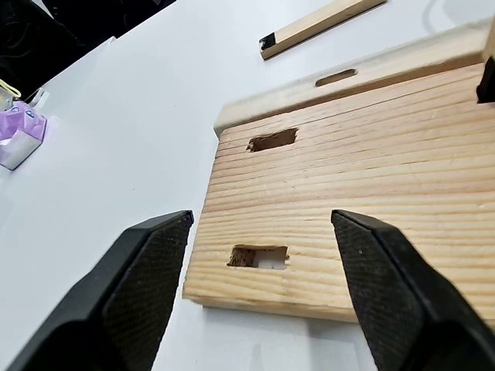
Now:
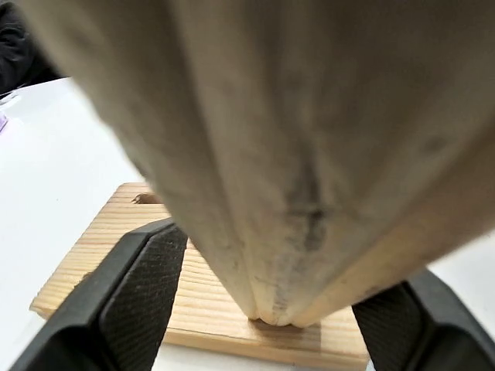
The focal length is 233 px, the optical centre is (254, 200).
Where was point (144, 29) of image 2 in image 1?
out of view
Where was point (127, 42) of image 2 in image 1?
out of view
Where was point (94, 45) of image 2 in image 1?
out of view
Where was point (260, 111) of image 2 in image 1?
out of view
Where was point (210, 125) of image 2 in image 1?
out of view
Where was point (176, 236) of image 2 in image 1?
on the gripper
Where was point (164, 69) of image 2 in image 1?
out of view
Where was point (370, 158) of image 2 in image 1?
out of view
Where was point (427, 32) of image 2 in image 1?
out of view
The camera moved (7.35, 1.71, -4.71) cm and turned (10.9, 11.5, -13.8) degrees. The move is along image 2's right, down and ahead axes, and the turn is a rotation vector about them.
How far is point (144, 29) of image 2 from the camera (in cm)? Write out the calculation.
Same point in image 1: out of view, so can't triangulate
Depth by eye ≈ 3.6 cm
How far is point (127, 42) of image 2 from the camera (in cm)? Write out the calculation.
Same point in image 1: out of view, so can't triangulate
Depth by eye ≈ 3.7 cm
